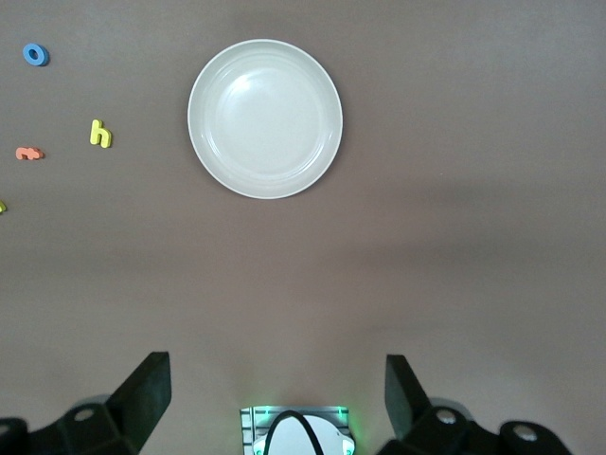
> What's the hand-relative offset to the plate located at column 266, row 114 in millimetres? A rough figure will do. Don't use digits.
Thirty-seven millimetres left, one hundred seventy-three millimetres up, three hundred forty-three millimetres forward
